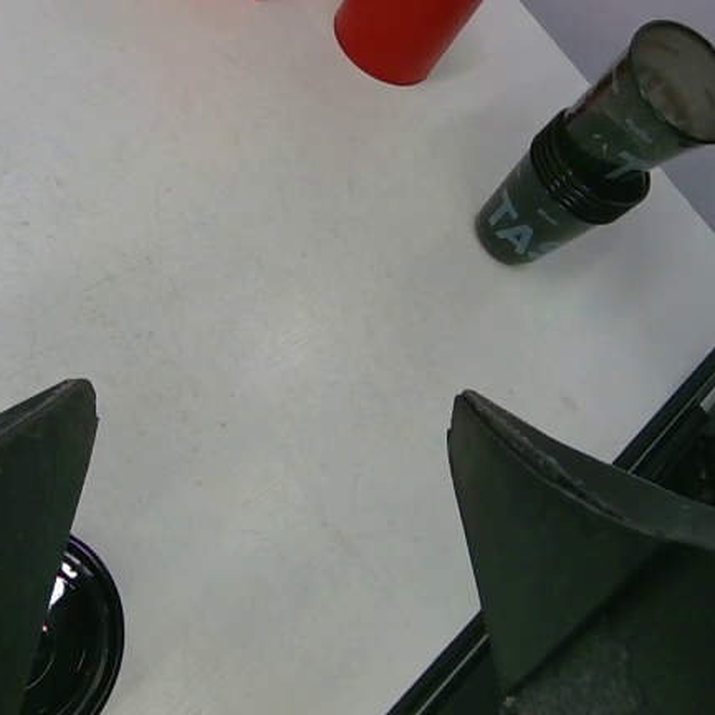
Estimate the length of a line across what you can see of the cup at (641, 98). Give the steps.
True size ~ 7.5 cm
Edge pixels: (624, 52), (664, 160)
Size in the image = sqrt((664 - 624)**2 + (160 - 52)**2) = 115 px
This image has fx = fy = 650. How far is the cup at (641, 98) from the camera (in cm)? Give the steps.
Distance from the camera = focal length * true size / size in the image = 650 * 7.5 / 115 = 42.4 cm
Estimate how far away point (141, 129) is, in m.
0.48
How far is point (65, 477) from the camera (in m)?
0.13
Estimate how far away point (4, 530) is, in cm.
10.4
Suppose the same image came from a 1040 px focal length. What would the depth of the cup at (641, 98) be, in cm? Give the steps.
Distance from the camera = focal length * true size / size in the image = 1040 * 7.5 / 115 = 67.8 cm
